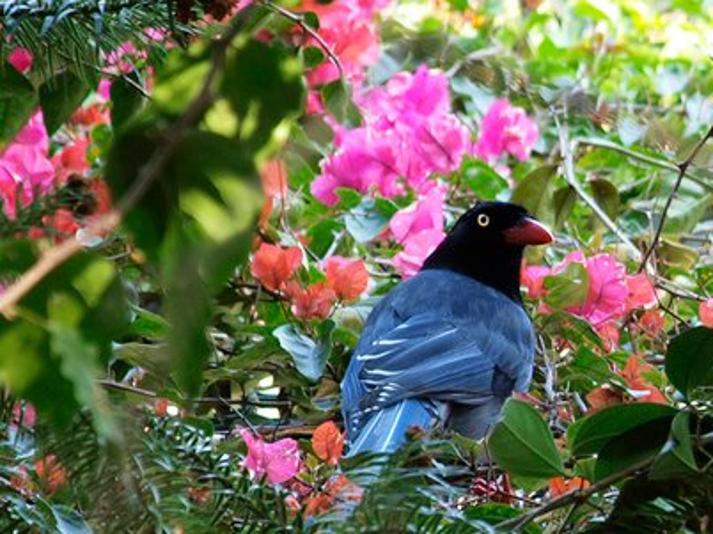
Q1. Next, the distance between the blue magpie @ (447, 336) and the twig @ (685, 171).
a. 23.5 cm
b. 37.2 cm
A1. b.

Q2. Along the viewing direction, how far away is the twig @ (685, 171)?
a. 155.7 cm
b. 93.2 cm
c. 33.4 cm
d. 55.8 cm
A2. a.

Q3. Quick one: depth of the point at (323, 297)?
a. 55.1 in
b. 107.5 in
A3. a.

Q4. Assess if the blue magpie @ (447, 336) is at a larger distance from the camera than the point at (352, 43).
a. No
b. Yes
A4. b.

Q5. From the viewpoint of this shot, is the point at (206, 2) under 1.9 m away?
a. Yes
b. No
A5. a.

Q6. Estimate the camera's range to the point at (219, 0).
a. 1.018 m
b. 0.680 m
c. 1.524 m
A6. a.

